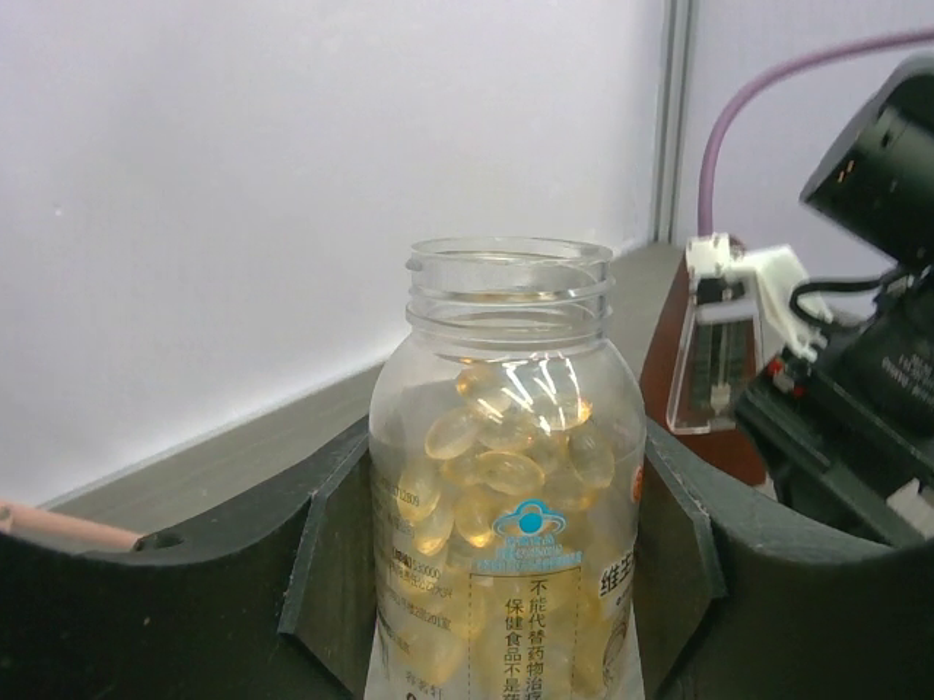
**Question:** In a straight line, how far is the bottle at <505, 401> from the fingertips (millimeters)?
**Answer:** 54

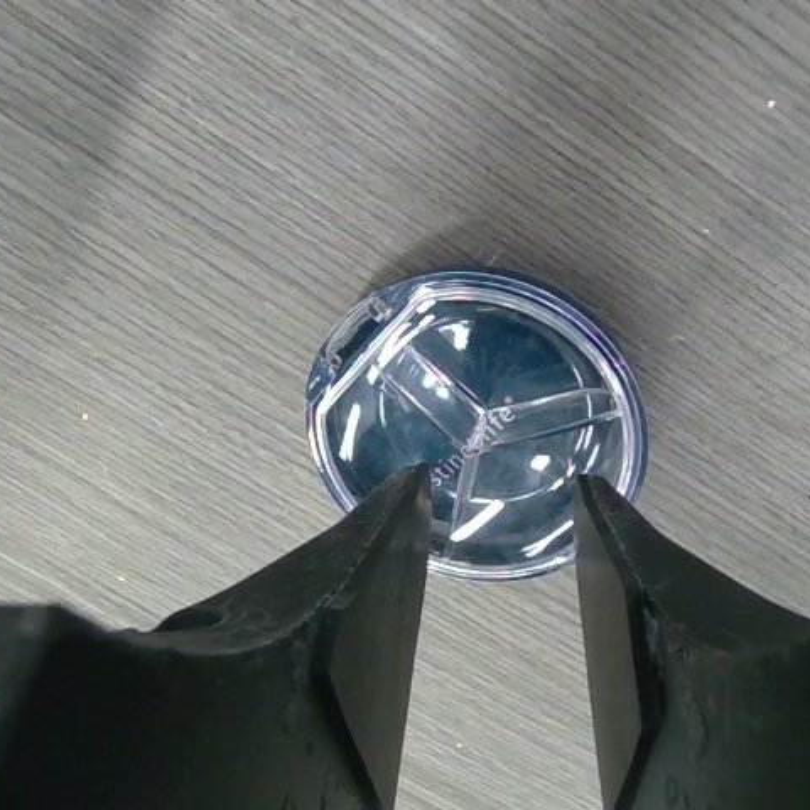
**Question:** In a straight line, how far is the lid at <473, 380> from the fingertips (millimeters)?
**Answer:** 23

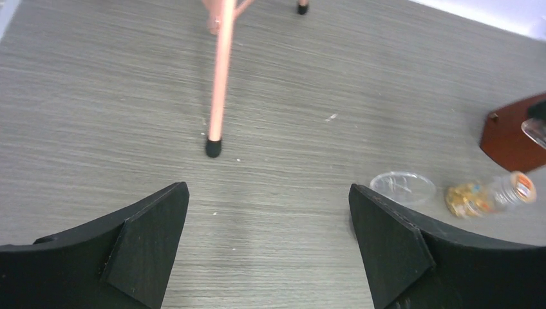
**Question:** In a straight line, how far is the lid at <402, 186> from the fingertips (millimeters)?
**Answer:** 326

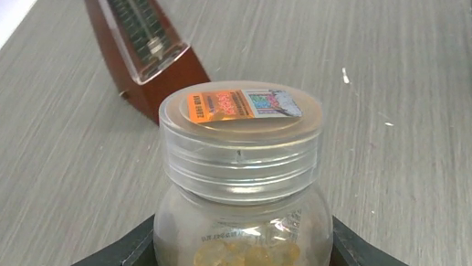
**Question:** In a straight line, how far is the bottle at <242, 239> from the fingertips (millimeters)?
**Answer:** 56

